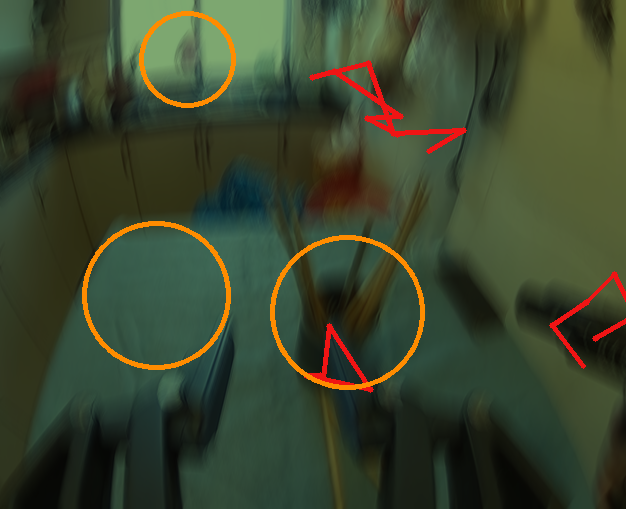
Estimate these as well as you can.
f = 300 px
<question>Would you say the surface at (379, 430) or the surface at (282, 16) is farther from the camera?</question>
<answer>surface at (282, 16)</answer>
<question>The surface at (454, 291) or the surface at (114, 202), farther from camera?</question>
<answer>surface at (114, 202)</answer>
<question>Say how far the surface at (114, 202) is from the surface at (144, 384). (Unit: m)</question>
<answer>1.41</answer>
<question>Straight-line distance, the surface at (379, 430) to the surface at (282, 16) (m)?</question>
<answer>2.13</answer>
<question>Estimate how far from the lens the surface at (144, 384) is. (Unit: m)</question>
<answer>0.30</answer>
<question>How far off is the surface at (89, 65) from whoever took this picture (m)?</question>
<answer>1.23</answer>
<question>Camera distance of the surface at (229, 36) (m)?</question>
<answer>1.50</answer>
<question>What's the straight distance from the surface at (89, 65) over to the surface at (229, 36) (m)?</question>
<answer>0.92</answer>
